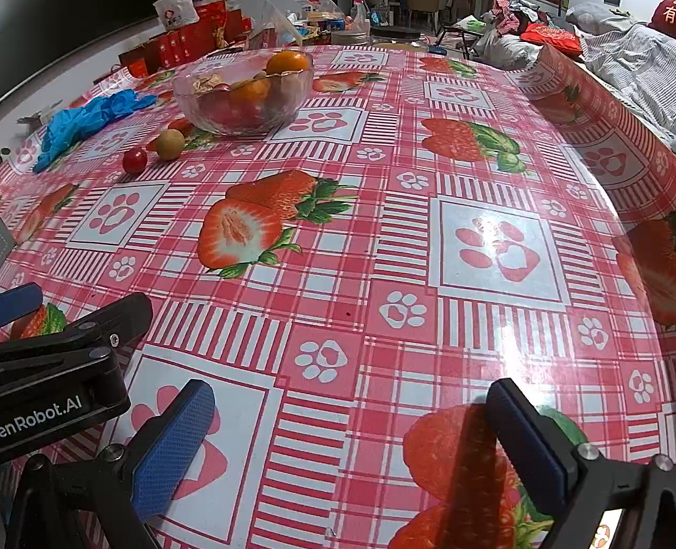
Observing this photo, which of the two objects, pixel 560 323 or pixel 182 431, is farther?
pixel 560 323

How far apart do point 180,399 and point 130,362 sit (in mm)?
54

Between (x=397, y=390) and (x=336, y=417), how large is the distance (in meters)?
0.024

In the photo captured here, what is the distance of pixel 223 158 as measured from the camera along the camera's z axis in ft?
0.729

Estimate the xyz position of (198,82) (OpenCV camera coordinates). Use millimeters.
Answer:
(-131, -181, 243)

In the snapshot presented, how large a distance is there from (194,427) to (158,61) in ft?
6.996

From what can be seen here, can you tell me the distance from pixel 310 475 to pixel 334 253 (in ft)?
0.327

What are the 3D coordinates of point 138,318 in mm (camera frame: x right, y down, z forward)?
(-87, 18, 120)

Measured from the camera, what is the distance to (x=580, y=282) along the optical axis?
138mm

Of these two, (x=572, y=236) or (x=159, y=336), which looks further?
(x=572, y=236)

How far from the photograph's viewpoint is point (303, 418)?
10.7cm

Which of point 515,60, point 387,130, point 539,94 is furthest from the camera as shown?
point 515,60

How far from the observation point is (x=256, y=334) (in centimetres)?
12.9

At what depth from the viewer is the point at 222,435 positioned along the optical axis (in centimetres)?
10.2

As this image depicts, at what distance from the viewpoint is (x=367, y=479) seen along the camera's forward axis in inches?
3.61

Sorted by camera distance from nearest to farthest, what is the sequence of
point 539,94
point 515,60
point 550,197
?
1. point 550,197
2. point 539,94
3. point 515,60

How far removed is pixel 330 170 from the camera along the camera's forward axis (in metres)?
0.201

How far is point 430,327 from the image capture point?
0.420ft

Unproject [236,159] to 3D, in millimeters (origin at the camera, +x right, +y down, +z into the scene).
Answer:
(-75, -85, 220)

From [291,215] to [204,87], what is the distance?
18.7 centimetres

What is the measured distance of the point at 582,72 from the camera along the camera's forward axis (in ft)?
0.765

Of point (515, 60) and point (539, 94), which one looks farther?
point (515, 60)

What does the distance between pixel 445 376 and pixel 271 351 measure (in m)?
0.069
